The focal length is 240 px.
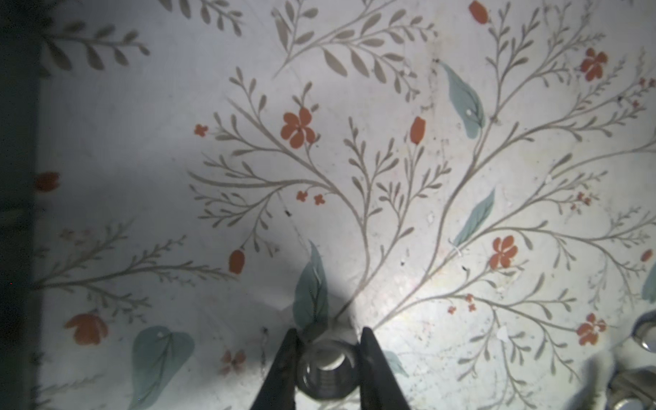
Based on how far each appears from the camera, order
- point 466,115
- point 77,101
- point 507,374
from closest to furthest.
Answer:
point 77,101
point 466,115
point 507,374

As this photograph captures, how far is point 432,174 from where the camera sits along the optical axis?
10.2cm

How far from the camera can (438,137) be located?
10.0 cm

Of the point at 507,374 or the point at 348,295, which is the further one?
the point at 507,374

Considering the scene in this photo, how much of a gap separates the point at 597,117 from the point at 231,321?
0.184m

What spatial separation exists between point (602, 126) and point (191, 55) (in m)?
0.180

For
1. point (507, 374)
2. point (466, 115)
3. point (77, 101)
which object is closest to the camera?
point (77, 101)

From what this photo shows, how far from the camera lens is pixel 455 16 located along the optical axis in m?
0.095

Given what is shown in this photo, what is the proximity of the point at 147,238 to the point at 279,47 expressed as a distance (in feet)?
0.251

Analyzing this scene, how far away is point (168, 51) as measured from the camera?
78 mm

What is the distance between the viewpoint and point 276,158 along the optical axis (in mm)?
89

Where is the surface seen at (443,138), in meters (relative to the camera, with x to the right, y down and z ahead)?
(0.048, -0.026, 0.101)

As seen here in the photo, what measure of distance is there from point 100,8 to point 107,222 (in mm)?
62

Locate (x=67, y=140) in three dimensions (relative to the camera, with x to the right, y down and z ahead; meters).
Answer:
(-0.081, -0.019, 0.076)

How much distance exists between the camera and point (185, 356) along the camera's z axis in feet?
0.297

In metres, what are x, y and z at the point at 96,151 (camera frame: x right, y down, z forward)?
(-0.074, -0.016, 0.077)

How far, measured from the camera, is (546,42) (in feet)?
0.343

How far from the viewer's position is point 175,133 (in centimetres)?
8.1

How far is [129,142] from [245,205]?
4.1cm

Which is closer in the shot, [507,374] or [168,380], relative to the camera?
[168,380]

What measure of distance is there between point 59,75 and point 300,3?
0.254ft

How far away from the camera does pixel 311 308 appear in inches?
3.87

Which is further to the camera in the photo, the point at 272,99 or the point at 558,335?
the point at 558,335
